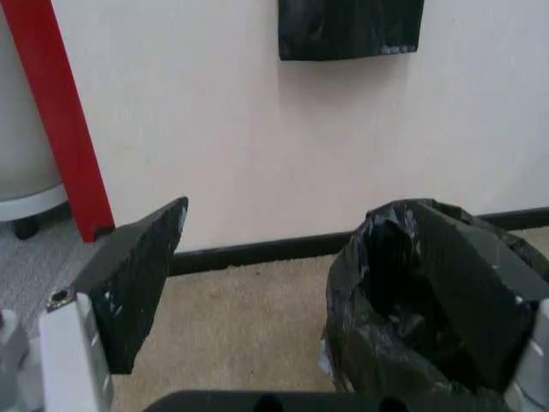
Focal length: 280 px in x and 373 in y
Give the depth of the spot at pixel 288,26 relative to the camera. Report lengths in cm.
50.5 cm

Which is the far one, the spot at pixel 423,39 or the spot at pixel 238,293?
the spot at pixel 238,293

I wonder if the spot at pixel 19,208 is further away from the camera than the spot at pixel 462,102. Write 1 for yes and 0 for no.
1

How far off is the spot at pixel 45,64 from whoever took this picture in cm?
63.4 cm

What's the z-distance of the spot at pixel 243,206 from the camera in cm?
69.8 cm

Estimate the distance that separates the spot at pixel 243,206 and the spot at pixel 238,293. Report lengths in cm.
16.6 cm

